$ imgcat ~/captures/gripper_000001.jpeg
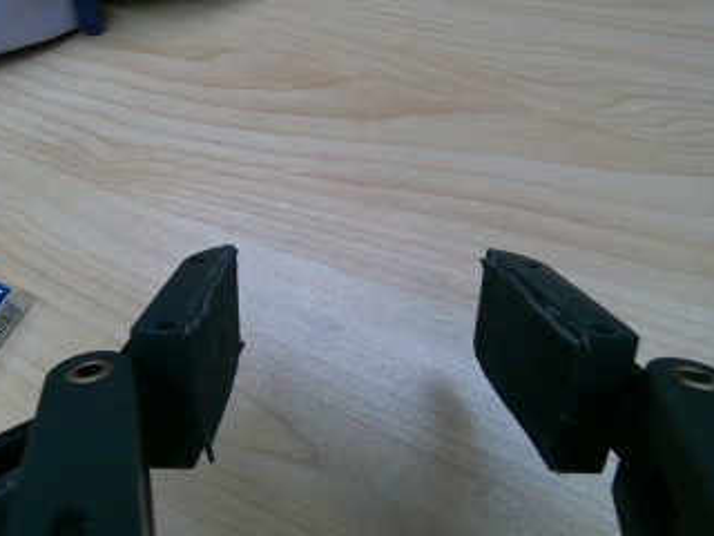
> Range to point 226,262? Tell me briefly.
That's 9 cm.
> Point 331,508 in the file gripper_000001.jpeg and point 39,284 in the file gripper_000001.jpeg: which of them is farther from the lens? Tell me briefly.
That's point 39,284 in the file gripper_000001.jpeg.
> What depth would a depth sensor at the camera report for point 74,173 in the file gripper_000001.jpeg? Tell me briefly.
Approximately 16 cm.
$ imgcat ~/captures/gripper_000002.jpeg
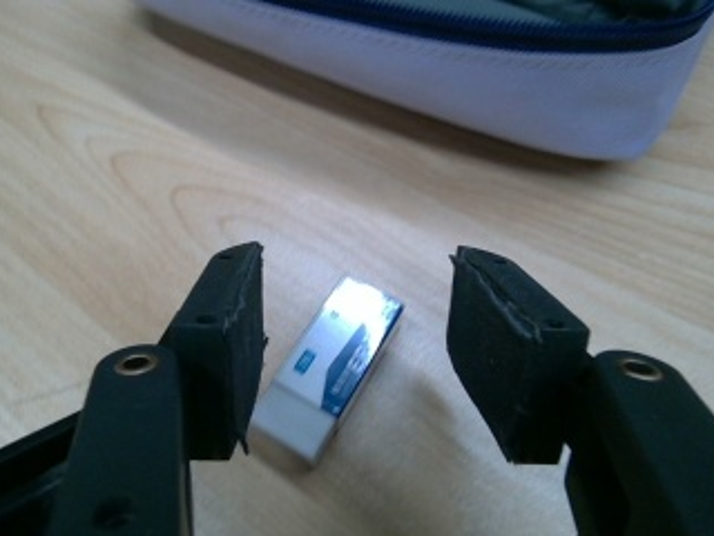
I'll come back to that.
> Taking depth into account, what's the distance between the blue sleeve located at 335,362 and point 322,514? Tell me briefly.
Just about 3 cm.
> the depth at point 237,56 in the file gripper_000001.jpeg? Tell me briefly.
Roughly 19 cm from the viewpoint.
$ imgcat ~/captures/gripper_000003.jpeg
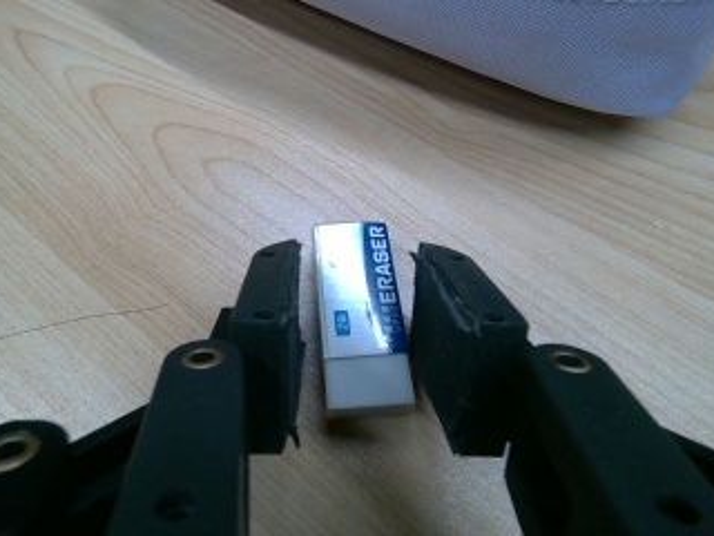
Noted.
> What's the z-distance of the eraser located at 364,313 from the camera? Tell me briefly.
9 cm.
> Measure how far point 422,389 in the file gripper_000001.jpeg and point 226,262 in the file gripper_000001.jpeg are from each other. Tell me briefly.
Roughly 6 cm.
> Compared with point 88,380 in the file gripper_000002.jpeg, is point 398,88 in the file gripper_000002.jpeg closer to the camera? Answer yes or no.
no
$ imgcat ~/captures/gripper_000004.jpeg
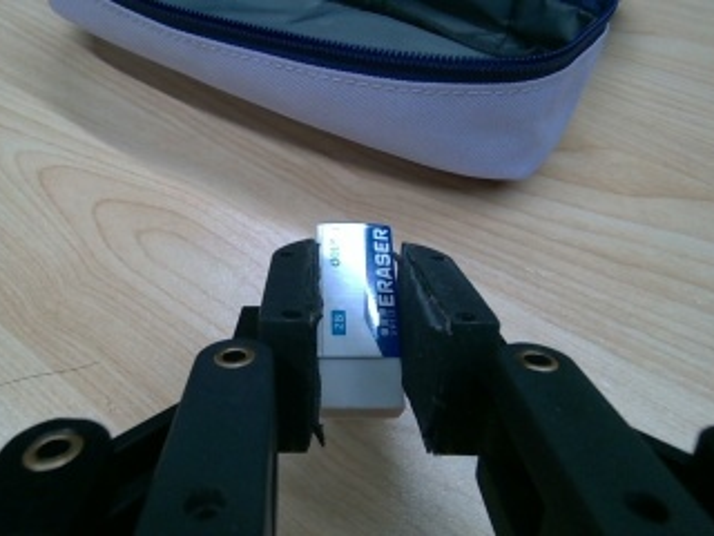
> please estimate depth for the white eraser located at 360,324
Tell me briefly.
About 9 cm from the camera.
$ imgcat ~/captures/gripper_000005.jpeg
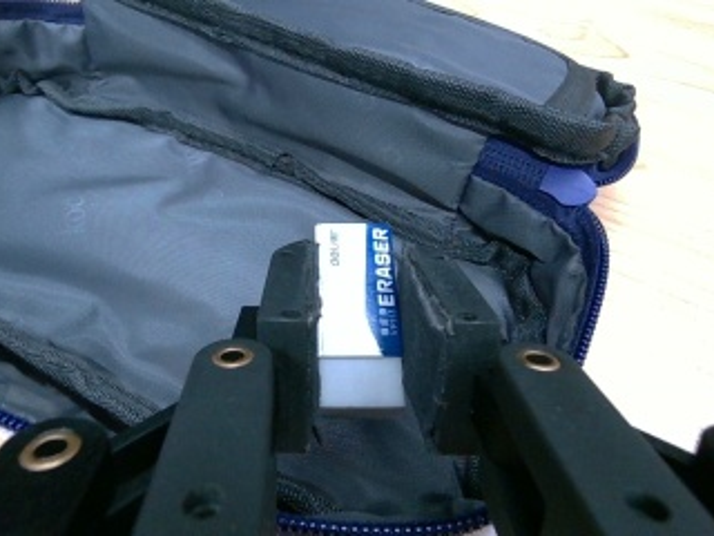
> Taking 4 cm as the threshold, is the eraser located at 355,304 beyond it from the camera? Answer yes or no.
yes
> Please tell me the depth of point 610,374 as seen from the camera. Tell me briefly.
15 cm, roughly.
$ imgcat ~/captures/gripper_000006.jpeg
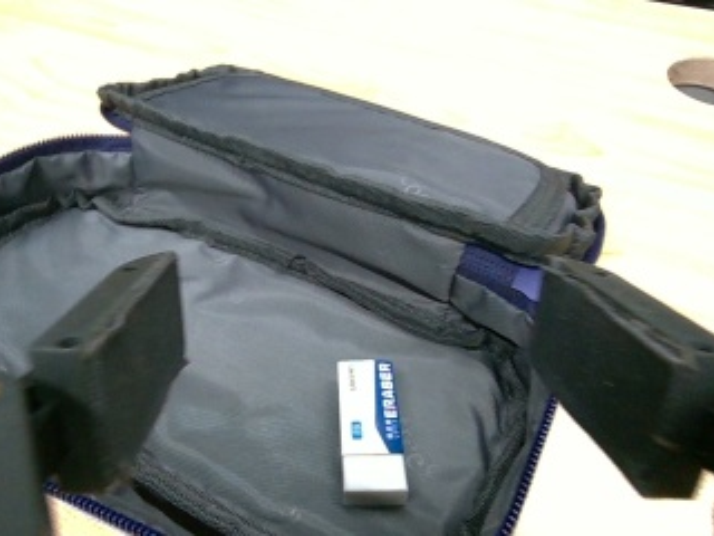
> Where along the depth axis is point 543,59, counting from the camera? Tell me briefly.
Looks like 30 cm.
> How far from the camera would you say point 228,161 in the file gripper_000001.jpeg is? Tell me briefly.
Its depth is about 16 cm.
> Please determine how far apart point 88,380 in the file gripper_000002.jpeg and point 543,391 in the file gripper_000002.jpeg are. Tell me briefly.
I get 11 cm.
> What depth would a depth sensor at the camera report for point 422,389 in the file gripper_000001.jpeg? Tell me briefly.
About 12 cm from the camera.
